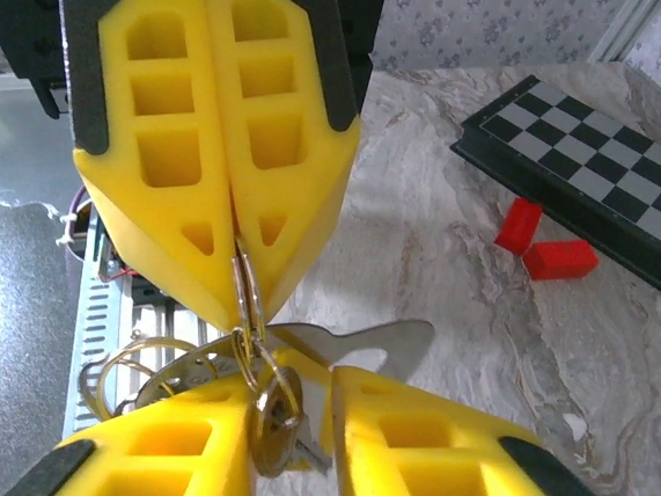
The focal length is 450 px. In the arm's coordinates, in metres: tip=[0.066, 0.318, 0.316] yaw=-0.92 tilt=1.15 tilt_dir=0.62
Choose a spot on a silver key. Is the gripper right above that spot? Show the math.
Silver key: pixel (277, 422)
Going straight down, the gripper lands at: (297, 390)
Offset right in the picture ≈ -0.004 m
Offset up in the picture ≈ -0.009 m
Picture right, in the arm's axes = (cos(yaw), sin(yaw)) = (cos(-0.92), sin(-0.92)) = (0.606, -0.796)
Picture up, in the arm's axes = (-sin(yaw), cos(yaw)) = (0.796, 0.606)
Move = offset right × picture right + offset up × picture up = -0.004 × (0.606, -0.796) + (-0.009) × (0.796, 0.606) = (-0.010, -0.002) m
New position = tip + move = (0.066, 0.318) + (-0.010, -0.002) = (0.056, 0.316) m
Distance to move = √((-0.010)² + (-0.002)²) = 0.010 m
Lined up (within 0.02 m)? 0.010 < 0.02, so yes
